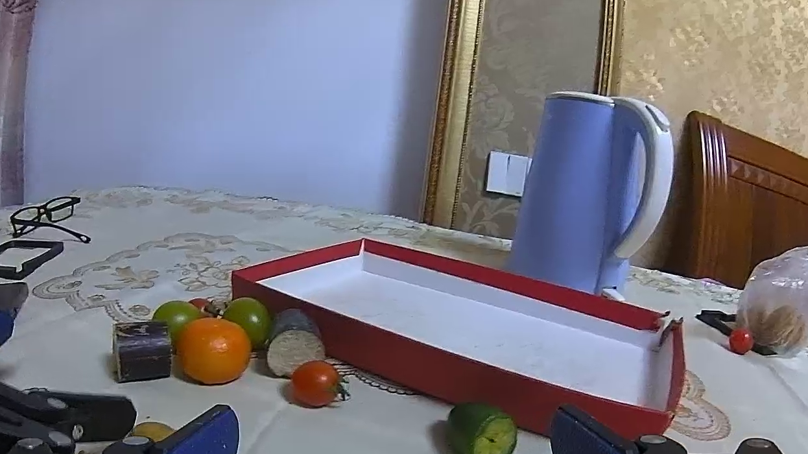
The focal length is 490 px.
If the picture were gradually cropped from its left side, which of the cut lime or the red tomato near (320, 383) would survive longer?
the cut lime
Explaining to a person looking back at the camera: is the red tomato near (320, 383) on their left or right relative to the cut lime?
right
